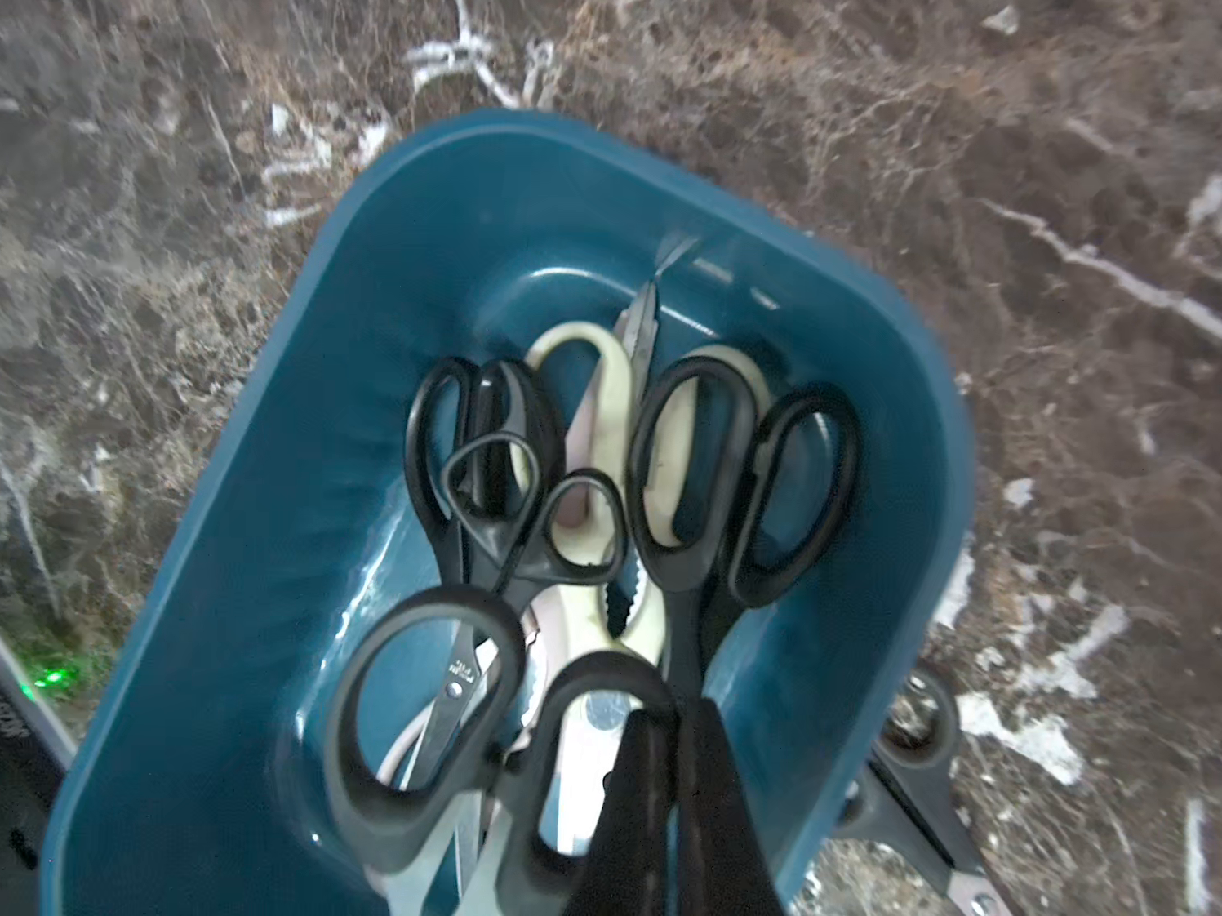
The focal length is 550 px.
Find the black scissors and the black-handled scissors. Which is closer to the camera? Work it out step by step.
Black scissors: at (702, 566), depth ≈ 16.0 cm
Black-handled scissors: at (397, 825), depth ≈ 9.9 cm
Depths: 9.9 < 16.0
Closer to the camera: black-handled scissors
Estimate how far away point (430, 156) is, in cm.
13.3
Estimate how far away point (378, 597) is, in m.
0.20
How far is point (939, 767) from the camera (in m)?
0.17
